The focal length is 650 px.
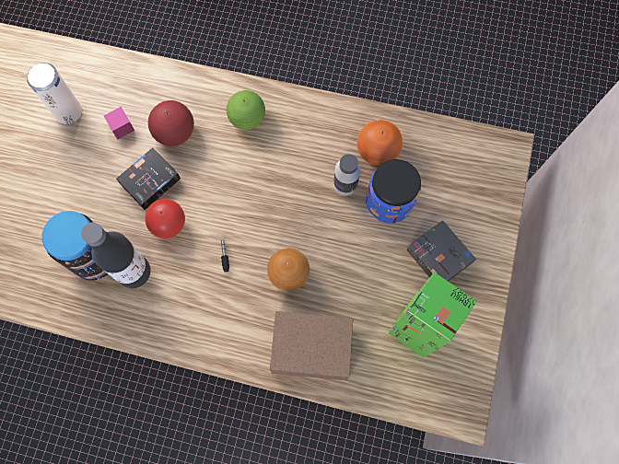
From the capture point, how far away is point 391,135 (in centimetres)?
110.9

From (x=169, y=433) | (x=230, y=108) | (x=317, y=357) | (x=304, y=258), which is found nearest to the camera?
(x=317, y=357)

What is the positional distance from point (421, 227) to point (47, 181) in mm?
670

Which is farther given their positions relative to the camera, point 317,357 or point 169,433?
point 169,433

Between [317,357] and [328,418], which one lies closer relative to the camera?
[317,357]

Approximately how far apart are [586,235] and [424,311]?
0.292 metres

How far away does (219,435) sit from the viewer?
1.872m

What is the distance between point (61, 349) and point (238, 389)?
55.2 cm

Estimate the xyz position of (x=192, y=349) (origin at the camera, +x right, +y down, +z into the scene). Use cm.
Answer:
(-19.3, 19.4, 107.1)

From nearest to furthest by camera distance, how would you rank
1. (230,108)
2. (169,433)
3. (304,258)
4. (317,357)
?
(317,357)
(304,258)
(230,108)
(169,433)

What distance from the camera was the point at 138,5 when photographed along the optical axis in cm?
229.0

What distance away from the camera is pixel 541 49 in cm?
224.5

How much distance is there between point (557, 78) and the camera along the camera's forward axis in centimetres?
221.3

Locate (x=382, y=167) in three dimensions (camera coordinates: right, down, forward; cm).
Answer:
(11.8, -10.5, 106.2)

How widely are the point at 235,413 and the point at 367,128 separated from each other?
109.1 centimetres

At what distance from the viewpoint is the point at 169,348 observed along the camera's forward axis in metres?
1.071

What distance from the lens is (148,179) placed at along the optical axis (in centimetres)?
113.0

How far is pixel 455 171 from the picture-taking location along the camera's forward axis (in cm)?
116.6

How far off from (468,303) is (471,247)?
0.258 meters

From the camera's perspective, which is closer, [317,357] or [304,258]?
[317,357]

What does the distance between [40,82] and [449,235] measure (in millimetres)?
726

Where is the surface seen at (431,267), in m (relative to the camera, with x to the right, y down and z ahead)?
(0.200, 0.058, 1.084)

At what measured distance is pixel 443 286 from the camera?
892 millimetres
